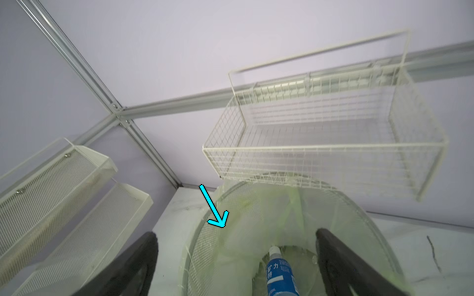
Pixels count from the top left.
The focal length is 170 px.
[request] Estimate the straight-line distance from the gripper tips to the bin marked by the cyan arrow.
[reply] Straight-line range from the fingertips to the bin marked by the cyan arrow: 24.3 centimetres.
